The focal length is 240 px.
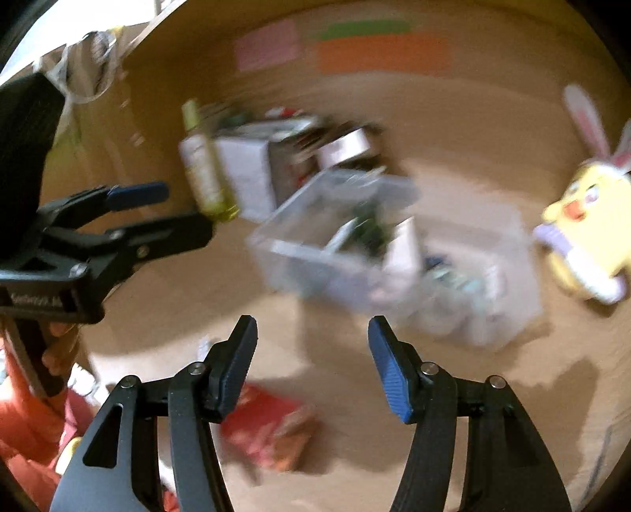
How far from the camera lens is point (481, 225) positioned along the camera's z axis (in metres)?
0.243

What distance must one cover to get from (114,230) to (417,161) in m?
0.390

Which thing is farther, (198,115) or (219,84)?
(219,84)

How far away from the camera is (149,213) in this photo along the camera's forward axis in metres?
0.392

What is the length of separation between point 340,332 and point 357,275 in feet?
0.218

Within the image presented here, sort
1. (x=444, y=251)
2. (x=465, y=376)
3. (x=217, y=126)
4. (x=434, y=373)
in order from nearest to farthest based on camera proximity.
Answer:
1. (x=434, y=373)
2. (x=465, y=376)
3. (x=444, y=251)
4. (x=217, y=126)

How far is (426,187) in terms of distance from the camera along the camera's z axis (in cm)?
25.6

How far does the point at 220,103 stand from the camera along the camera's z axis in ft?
1.397

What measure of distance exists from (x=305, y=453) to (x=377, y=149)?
41.0 centimetres

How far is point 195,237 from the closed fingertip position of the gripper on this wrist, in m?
0.077

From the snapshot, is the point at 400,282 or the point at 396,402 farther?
the point at 400,282

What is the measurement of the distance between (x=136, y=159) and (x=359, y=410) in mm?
495

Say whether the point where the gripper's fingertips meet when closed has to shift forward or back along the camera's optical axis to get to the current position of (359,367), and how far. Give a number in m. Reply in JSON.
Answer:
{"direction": "forward", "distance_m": 0.062}

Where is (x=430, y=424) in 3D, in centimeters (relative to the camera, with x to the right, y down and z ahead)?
(3.2, 4.3, 4.8)

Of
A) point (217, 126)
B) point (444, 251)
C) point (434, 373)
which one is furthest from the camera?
point (217, 126)

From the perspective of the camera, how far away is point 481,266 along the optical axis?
0.813 feet

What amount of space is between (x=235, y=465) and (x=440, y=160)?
448mm

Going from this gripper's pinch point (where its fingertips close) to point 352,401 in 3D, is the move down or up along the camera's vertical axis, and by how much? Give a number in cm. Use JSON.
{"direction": "down", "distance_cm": 7.5}

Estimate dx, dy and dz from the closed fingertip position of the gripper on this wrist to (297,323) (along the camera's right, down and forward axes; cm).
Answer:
(-1.4, 2.5, 10.6)

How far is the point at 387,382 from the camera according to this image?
0.272ft

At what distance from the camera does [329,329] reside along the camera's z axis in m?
0.225

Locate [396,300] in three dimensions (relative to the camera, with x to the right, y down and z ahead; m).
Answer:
(0.069, 0.031, 0.186)

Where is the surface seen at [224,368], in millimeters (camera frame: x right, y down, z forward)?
(-30, 37, 75)

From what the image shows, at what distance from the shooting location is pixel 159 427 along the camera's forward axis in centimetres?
15.7

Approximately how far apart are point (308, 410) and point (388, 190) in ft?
0.845

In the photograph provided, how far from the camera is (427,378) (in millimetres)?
68

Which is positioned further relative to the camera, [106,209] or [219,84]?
[219,84]
